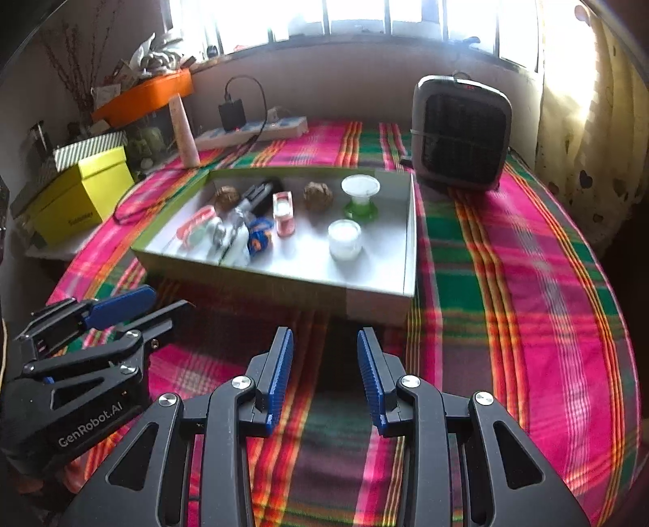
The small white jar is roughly 1 inch across.
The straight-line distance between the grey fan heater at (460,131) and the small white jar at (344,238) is 7 inches.
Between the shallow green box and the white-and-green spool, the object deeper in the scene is the white-and-green spool.
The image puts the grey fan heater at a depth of 8 inches.
